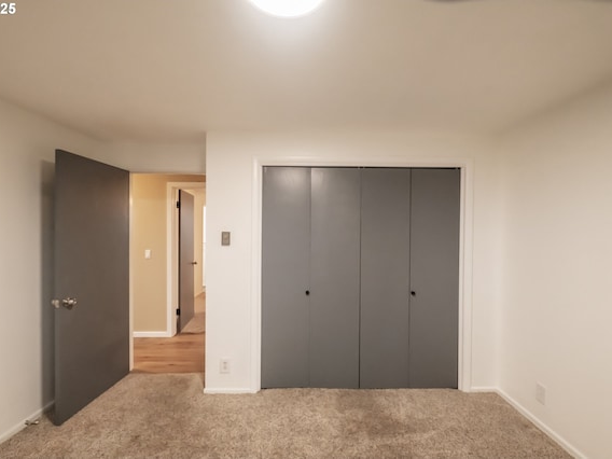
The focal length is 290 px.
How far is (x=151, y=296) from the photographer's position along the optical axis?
12.8 feet

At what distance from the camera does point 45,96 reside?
1.89 m

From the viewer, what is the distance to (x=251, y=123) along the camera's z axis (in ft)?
7.68

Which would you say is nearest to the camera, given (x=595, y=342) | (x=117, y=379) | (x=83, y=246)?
(x=595, y=342)

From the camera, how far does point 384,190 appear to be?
2582mm

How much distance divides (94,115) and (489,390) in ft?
12.9

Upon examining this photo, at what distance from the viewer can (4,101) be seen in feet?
6.49

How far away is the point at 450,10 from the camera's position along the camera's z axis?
1.09 metres

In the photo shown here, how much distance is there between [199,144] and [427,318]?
105 inches

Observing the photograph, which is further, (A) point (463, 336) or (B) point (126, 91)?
(A) point (463, 336)

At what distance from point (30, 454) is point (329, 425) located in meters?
1.90

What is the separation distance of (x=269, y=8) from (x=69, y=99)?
5.44 ft

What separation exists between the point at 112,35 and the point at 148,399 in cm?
259

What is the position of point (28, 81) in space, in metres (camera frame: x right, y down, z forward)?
(-1.59, -0.85, 1.70)

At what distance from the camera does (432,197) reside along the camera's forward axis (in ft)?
8.43

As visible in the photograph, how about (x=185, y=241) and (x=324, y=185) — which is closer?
(x=324, y=185)

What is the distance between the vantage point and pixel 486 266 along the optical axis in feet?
8.30

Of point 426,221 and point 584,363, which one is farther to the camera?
point 426,221

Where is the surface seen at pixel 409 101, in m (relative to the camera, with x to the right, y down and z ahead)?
(0.69, -0.84, 1.90)

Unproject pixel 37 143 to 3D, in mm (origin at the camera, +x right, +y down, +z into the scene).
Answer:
(-2005, -641, 2212)

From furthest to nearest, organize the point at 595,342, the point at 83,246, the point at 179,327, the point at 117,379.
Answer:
the point at 179,327 > the point at 117,379 > the point at 83,246 > the point at 595,342

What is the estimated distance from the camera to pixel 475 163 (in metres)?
2.52

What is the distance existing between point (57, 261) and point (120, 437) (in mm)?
1300
